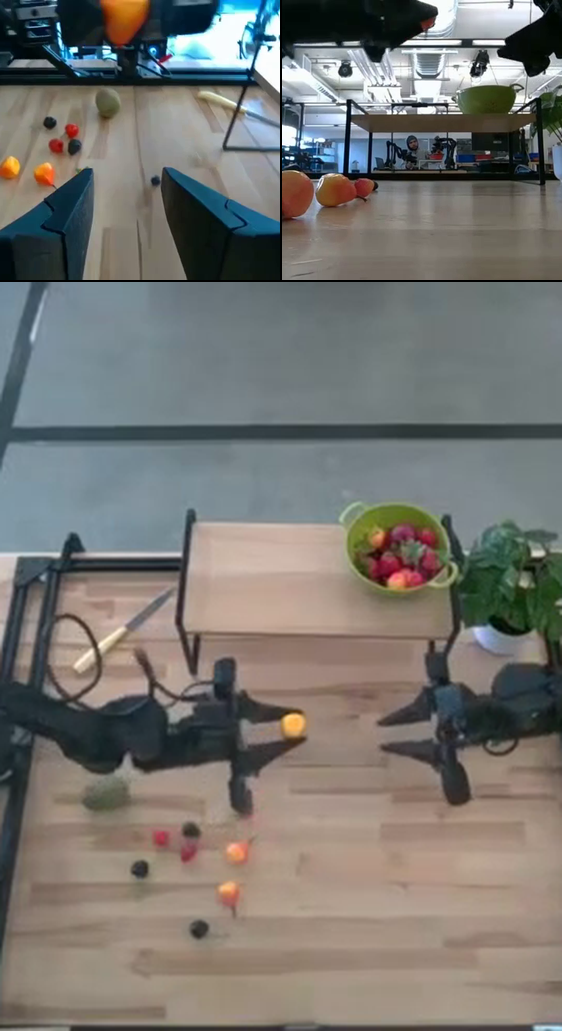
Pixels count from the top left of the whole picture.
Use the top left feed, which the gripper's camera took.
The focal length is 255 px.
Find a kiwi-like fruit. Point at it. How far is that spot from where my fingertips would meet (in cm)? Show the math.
Where the fingertips would meet: pixel (133, 181), depth ≈ 10.9 cm
Kiwi-like fruit: pixel (108, 101), depth ≈ 50.7 cm
Forward = object depth - fingertip depth = 50.7 - 10.9 = 39.8 cm
Right of the fingertips ≈ -1.0 cm
Down from the fingertips ≈ -9.2 cm
Straight-line distance = √(forward² + right² + down²) = √(39.8² + (-1.0)² + (-9.2)²) = 40.9 cm
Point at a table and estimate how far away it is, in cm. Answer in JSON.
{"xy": [196, 136], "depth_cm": 46.9}
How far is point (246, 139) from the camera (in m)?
0.458
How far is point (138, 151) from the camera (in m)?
0.436
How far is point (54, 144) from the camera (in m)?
0.431
